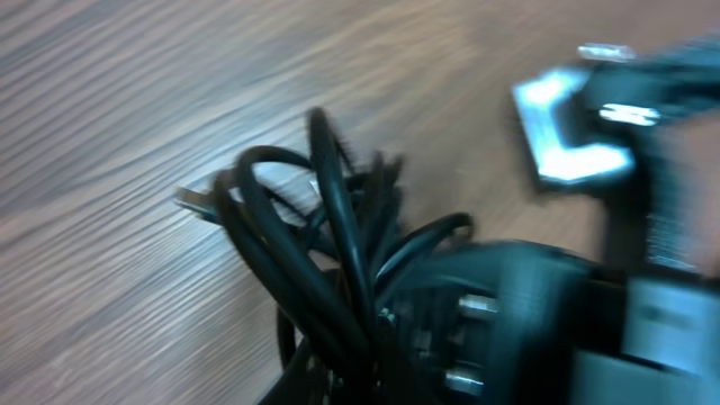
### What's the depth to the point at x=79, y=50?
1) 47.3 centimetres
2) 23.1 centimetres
2

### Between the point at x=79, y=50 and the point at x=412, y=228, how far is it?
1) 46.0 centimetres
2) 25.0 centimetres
2

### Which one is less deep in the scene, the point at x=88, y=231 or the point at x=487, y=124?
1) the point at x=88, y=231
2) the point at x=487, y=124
1

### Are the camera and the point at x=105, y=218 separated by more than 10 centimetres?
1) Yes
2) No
1

